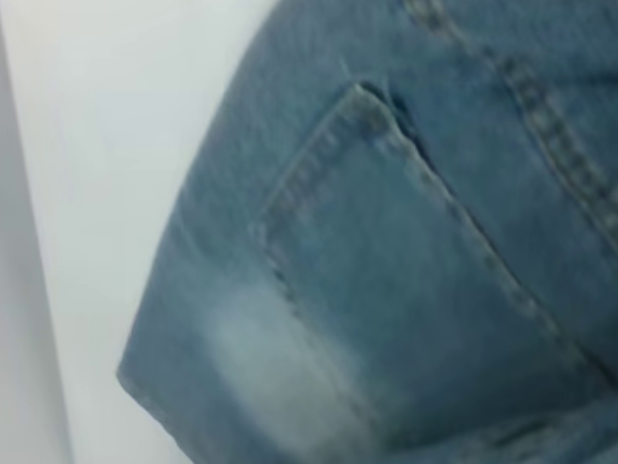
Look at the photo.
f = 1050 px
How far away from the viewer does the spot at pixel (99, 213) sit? About 45.2 centimeters.
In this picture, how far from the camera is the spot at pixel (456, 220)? 24.9 centimeters from the camera.
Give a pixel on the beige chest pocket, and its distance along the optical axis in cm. I'd need a view that shows the beige chest pocket, and this one doesn't.
